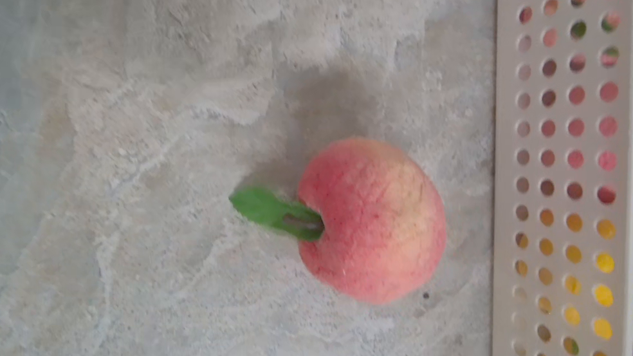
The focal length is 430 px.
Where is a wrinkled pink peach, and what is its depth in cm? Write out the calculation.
Pixel: (376, 256)
Edges: (323, 221), (445, 220)
Apparent size = √((445 - 323)² + (221 - 220)²) = 122 px
Real size ≈ 5.1 cm
Distance = focal length × real size / apparent size = 430 × 5.1 / 122 = 18.0 cm
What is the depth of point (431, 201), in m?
0.178
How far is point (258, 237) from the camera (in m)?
0.215
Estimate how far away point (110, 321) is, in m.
0.194
